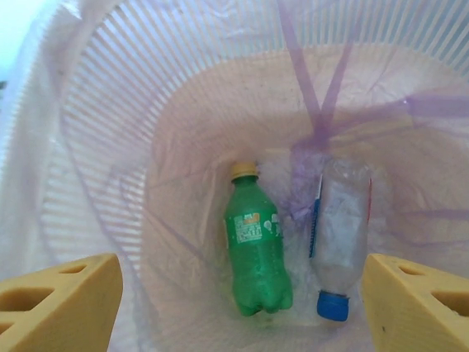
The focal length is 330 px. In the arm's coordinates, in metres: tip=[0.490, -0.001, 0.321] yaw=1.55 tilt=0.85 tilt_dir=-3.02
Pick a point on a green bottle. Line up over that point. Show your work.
Green bottle: at (262, 282)
Spot straight below the gripper: (283, 275)
Offset right in the image ≈ -0.021 m
Offset up in the image ≈ -0.006 m
Image right, in the arm's axes = (cos(yaw), sin(yaw)) = (cos(1.55), sin(1.55)) = (0.021, 1.000)
Image up, in the arm's axes = (-sin(yaw), cos(yaw)) = (-1.000, 0.021)
Move = offset right × image right + offset up × image up = -0.021 × (0.021, 1.000) + (-0.006) × (-1.000, 0.021) = (0.006, -0.021) m
New position = tip + move = (0.490, -0.001) + (0.006, -0.021) = (0.496, -0.022) m
Distance to move = √(0.006² + (-0.021)²) = 0.022 m
Lined up already (within 0.02 m)? 0.022 ≥ 0.02, so no
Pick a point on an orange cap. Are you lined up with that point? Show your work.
Orange cap: at (242, 169)
Spot straight below the gripper: (283, 275)
Offset right in the image ≈ -0.043 m
Offset up in the image ≈ 0.116 m
Image right, in the arm's axes = (cos(yaw), sin(yaw)) = (cos(1.55), sin(1.55)) = (0.021, 1.000)
Image up, in the arm's axes = (-sin(yaw), cos(yaw)) = (-1.000, 0.021)
Move = offset right × image right + offset up × image up = -0.043 × (0.021, 1.000) + 0.116 × (-1.000, 0.021) = (-0.117, -0.041) m
New position = tip + move = (0.490, -0.001) + (-0.117, -0.041) = (0.373, -0.042) m
Distance to move = √((-0.117)² + (-0.041)²) = 0.124 m
Lined up (within 0.02 m)? 0.124 ≥ 0.02, so no
